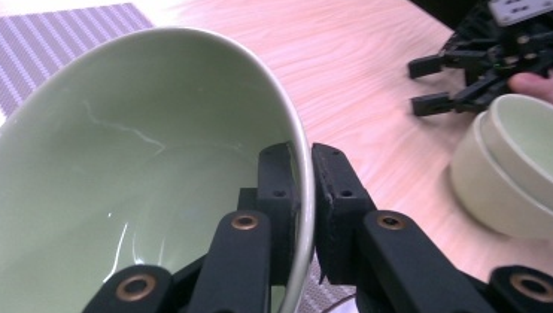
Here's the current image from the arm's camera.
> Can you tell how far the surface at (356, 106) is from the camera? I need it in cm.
Roughly 35.0 cm from the viewpoint.
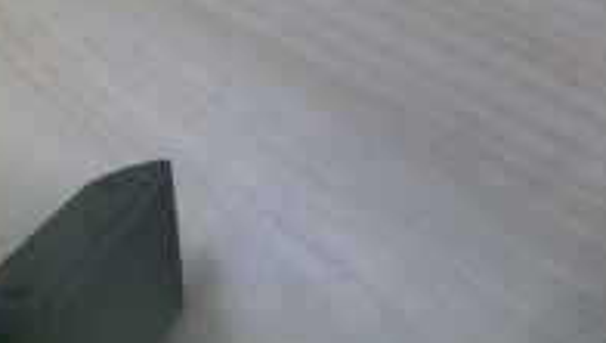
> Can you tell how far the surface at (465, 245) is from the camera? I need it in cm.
Roughly 10.5 cm from the viewpoint.
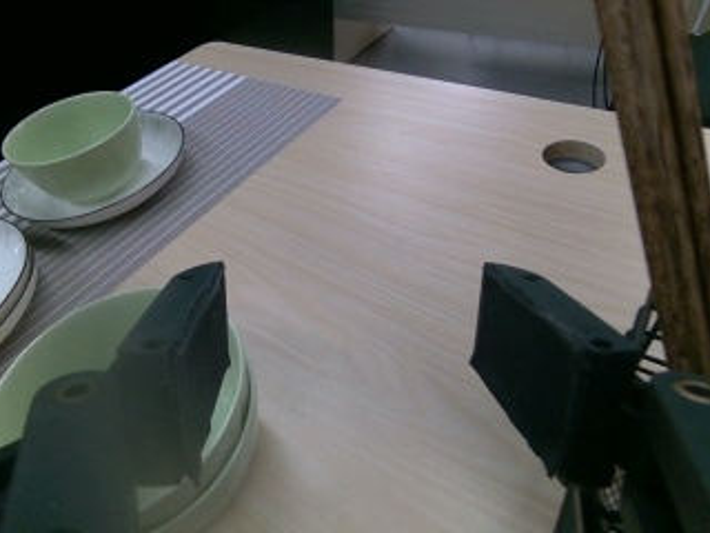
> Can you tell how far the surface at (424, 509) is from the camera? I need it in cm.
Roughly 24.6 cm from the viewpoint.
